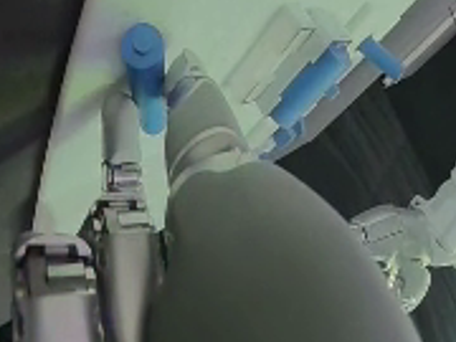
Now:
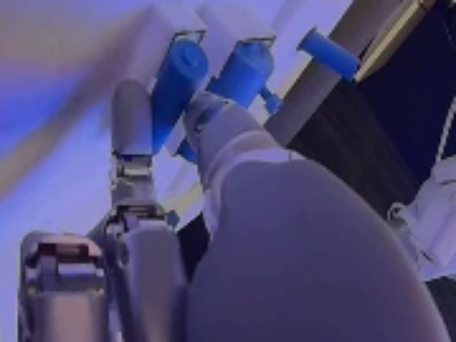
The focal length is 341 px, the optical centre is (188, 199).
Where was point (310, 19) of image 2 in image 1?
[370, 27]
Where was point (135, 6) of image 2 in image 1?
[277, 4]
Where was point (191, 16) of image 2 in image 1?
[306, 17]
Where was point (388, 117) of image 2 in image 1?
[412, 124]
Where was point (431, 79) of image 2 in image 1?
out of view
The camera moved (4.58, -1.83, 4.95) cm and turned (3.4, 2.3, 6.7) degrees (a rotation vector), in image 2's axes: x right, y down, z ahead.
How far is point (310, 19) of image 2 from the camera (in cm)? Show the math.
Same point in image 1: (370, 27)
Lens distortion: too large to triangulate
Depth by eye ≈ 22.4 cm
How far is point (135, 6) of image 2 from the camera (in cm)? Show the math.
Same point in image 1: (277, 4)
Lens distortion: too large to triangulate
Depth by eye ≈ 10.6 cm
